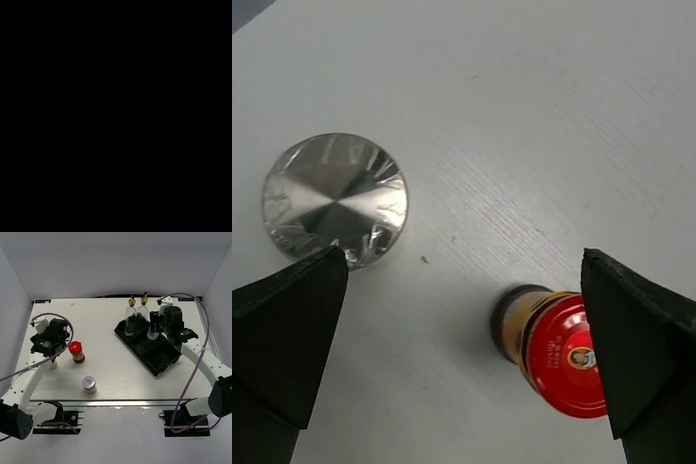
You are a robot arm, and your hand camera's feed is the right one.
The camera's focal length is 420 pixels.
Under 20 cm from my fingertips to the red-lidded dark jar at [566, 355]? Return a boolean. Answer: True
